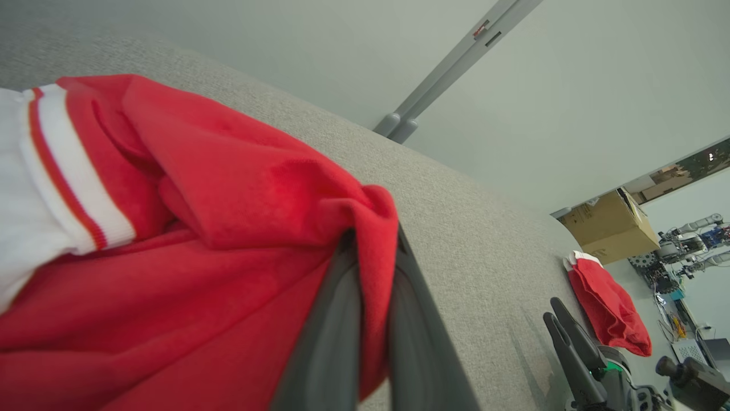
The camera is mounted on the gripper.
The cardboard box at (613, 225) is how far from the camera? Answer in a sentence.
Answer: The depth is 104.6 centimeters.
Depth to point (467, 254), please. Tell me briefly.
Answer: 28.5 centimeters.
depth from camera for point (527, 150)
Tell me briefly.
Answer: Close to 82.2 centimeters.
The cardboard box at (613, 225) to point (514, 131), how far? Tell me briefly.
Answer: About 69.6 centimeters, straight-line.
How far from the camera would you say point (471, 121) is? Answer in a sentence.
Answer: I'd say 71.0 centimeters.
